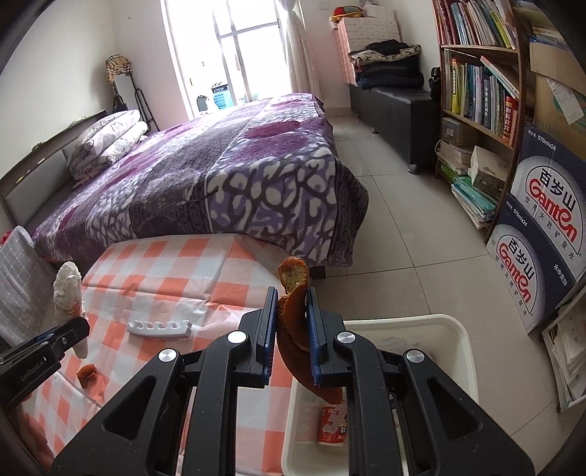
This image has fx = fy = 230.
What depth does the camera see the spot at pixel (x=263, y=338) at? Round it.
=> 8 centimeters
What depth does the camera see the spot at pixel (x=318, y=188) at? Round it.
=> 43 centimeters
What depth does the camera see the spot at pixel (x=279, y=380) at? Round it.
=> 22 centimeters
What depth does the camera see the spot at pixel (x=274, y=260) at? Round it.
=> 49 centimeters
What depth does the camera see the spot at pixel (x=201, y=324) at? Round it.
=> 29 centimeters
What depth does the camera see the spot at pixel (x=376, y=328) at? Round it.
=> 26 centimeters
